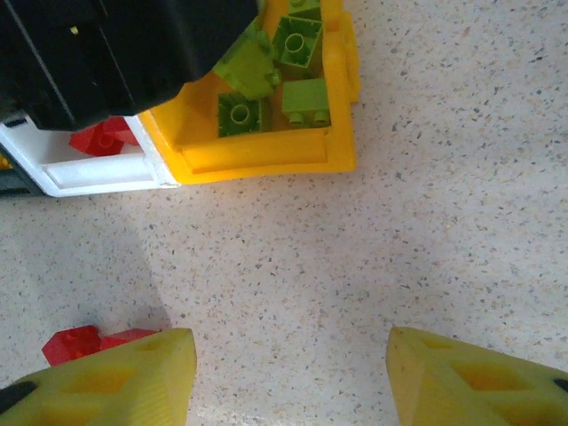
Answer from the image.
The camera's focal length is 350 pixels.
Is the red lego at pixel column 74, row 343 to the right of the parallel jaws?
1. Yes 2. No

2

From the camera's view, does the yellow bin at pixel column 180, row 126 sit left or right of the gripper?
1. left 2. right

1

If the green lego at pixel column 241, row 115 stays put, does the gripper need to shift left to align with it?
1. Yes 2. No

1

Which vertical direction in the frame gets the stray green brick at pixel column 298, row 35 over to the red lego at pixel column 74, row 343?
1. up 2. down

2

Is the stray green brick at pixel column 298, row 35 to the right of the yellow bin at pixel column 180, row 126 or to the left of it, in the image?
1. left 2. right

2

In the image, should the green lego at pixel column 241, row 115 move up or down to reach the red lego at pixel column 74, row 343?
1. up 2. down

2

in the photo, does the yellow bin at pixel column 180, row 126 have to go down or up to get to the stray green brick at pixel column 298, row 35?
1. up 2. down

1

